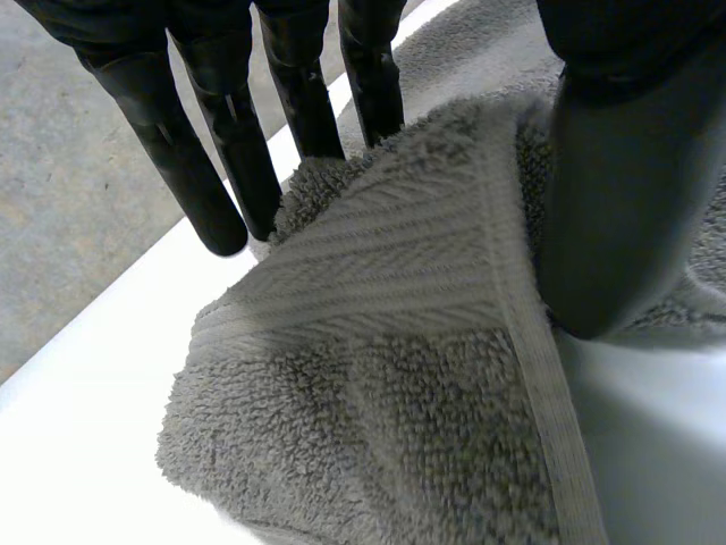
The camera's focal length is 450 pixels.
**Question:** Please compare the spot at pixel <75, 172> and the spot at pixel <323, 66> and say which is nearer to the camera.
**Answer:** spot at pixel <75, 172>

**Question:** Compute the depth of the spot at pixel <127, 275> in camera coordinates. (in mm)
**Answer:** 597

**Question:** Work out how far the spot at pixel <33, 224> is from the camera's viewpoint. (in mm)
**Answer:** 583

**Question:** Measure the straight-line distance from the spot at pixel <73, 310> to the spot at pixel <7, 324>. (in mm)
**Answer:** 77

**Question:** is the spot at pixel <73, 310> further away than 430 mm from cam
Reply YES or NO.
**Answer:** YES

**Question:** How far is the spot at pixel <57, 77> from me, looking through this camera, in mm?
**Answer:** 559

**Question:** Work out how far the spot at pixel <57, 77> is from the spot at pixel <33, 224>. (in mm)
**Answer:** 191

**Question:** How far is the spot at pixel <7, 324> from me, looking through this camera, in mm?
**Answer:** 595

